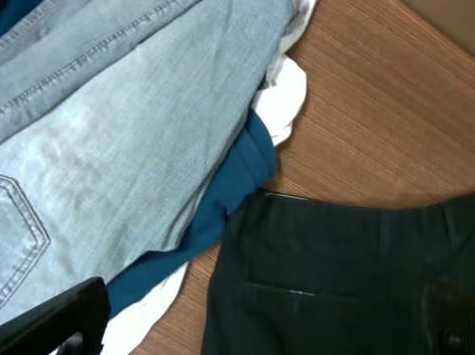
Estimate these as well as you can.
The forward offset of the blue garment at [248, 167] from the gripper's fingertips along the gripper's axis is 20.7 centimetres.
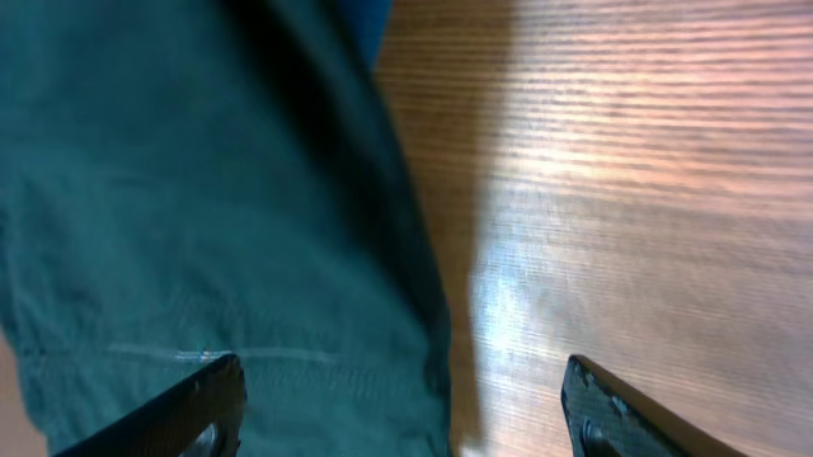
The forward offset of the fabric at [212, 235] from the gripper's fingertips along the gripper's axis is 10.4 centimetres.
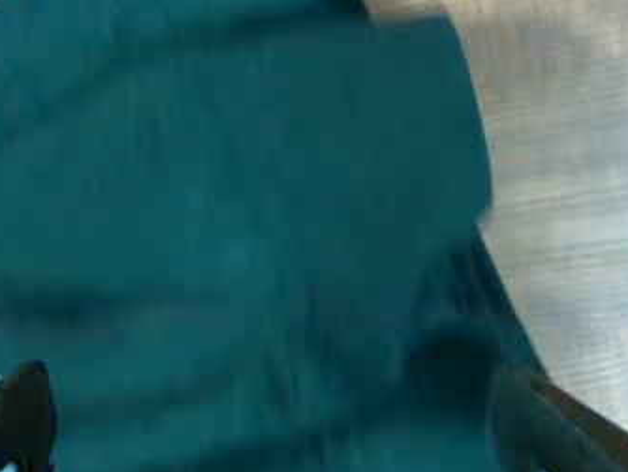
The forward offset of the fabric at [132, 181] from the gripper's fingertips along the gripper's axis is 9.9 centimetres.
